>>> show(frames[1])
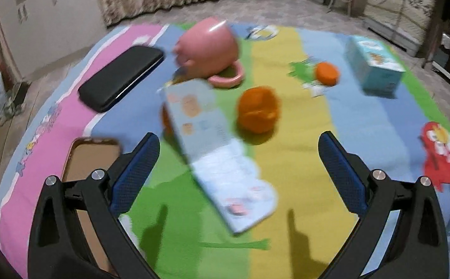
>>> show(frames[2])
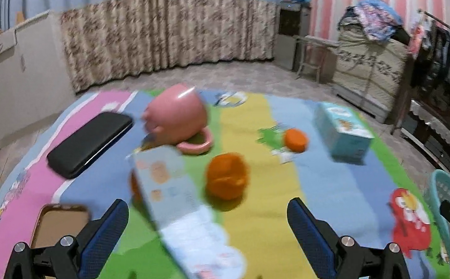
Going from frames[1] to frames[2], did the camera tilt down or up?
Up
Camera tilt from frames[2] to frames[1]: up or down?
Down
